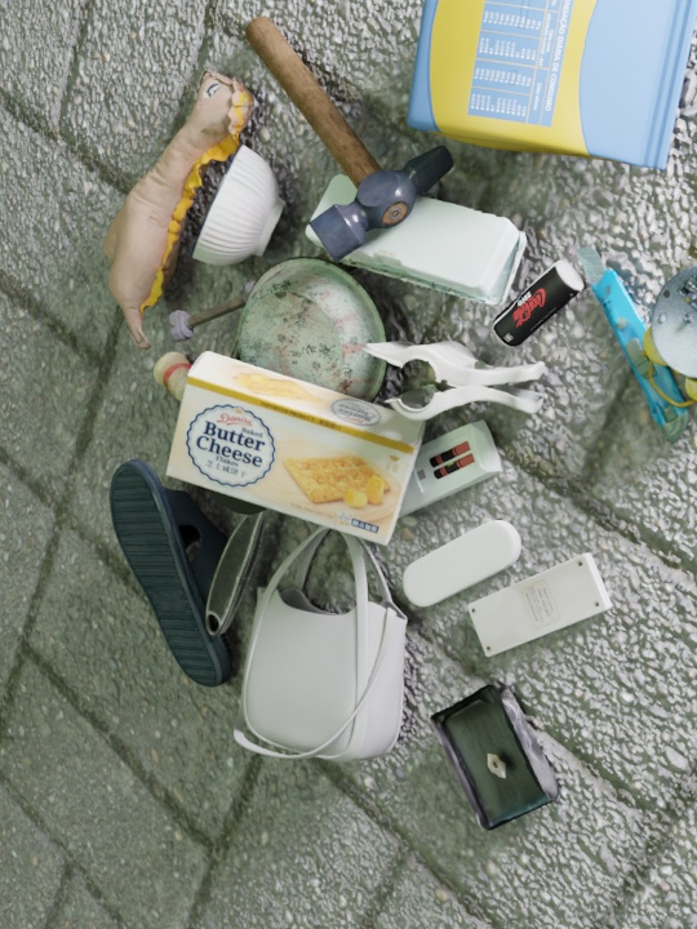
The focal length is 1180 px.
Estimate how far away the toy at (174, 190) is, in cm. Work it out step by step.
Endpoints: (241, 82), (129, 333)
Real size ~ 28.0 cm
Size in pixels = sqrt((241 - 129)**2 + (333 - 82)**2) = 275 px
Depth = focal length * real size / size in pixels = 1180 * 28.0 / 275 = 120.1 cm
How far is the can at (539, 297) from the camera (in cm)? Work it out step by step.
Endpoints: (499, 338), (577, 269)
Real size ~ 8.7 cm
Size in pixels = sqrt((577 - 499)**2 + (338 - 269)**2) = 104 px
Depth = focal length * real size / size in pixels = 1180 * 8.7 / 104 = 98.7 cm
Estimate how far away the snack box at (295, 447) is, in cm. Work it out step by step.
Endpoints: (177, 412), (408, 486)
Real size ~ 21.2 cm
Size in pixels = sqrt((408 - 177)**2 + (486 - 412)**2) = 243 px
Depth = focal length * real size / size in pixels = 1180 * 21.2 / 243 = 102.9 cm
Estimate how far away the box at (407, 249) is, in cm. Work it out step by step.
Endpoints: (315, 208), (519, 268)
Real size ~ 18.0 cm
Size in pixels = sqrt((519 - 315)**2 + (268 - 208)**2) = 213 px
Depth = focal length * real size / size in pixels = 1180 * 18.0 / 213 = 99.7 cm
